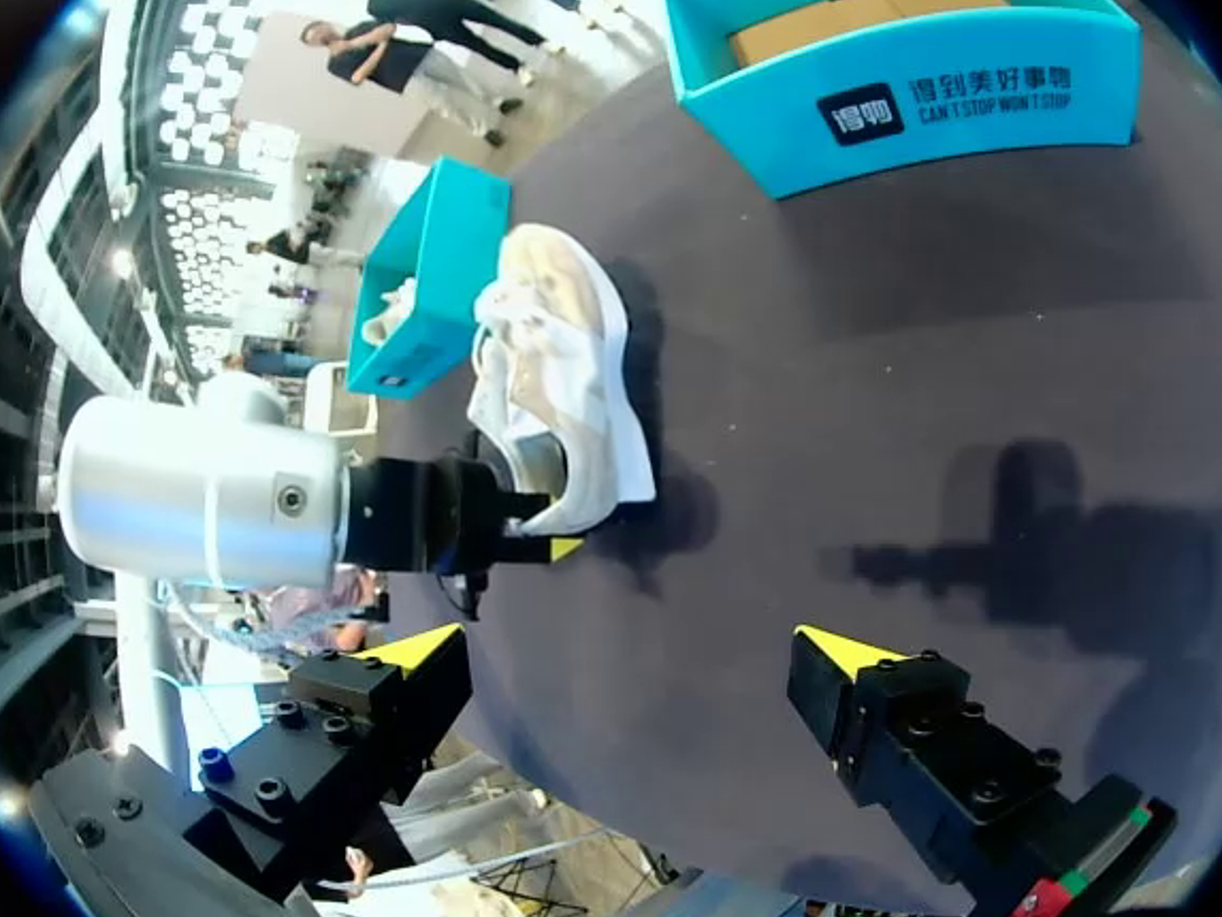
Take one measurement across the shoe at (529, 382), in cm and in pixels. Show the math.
Physical size ≈ 12.4 cm
Opposite edges: (476, 391), (621, 367)
Size in the image = √((621 - 476)² + (391 - 367)²) = 147 px
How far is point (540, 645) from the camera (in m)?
0.507
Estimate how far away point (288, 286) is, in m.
4.753
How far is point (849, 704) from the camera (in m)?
0.076
